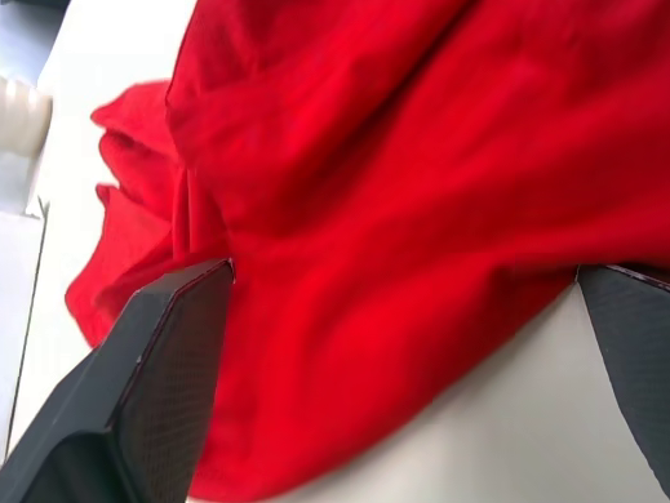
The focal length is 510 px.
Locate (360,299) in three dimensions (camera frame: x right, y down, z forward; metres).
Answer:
(0.006, 0.011, 0.118)

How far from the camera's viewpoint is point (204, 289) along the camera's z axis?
0.272 feet

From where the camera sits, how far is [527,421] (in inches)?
4.02

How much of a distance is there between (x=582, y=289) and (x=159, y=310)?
7.2 cm

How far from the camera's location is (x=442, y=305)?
0.11 meters

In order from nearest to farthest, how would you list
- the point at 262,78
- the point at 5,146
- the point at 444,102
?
the point at 444,102 → the point at 262,78 → the point at 5,146

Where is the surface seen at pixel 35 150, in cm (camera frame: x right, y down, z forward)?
(-39.5, -13.4, 67.0)

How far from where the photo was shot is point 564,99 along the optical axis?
3.78 inches

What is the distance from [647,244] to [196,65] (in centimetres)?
15.6

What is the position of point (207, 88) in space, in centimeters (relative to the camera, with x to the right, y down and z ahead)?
(-4.5, -5.8, 17.9)

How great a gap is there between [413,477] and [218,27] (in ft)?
0.51

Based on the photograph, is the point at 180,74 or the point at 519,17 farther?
the point at 180,74

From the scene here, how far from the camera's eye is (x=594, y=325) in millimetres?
89

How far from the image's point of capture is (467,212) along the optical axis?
107 mm

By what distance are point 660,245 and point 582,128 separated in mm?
24

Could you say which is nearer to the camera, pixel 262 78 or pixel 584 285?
pixel 584 285

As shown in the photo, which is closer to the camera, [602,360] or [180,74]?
[602,360]

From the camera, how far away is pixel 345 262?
12.2 cm

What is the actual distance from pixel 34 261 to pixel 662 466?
586 mm

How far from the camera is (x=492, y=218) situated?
0.334 ft

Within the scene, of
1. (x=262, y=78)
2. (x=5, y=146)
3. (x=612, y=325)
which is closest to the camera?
(x=612, y=325)

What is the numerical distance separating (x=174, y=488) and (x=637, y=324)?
72 millimetres

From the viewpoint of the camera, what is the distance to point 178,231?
177 millimetres
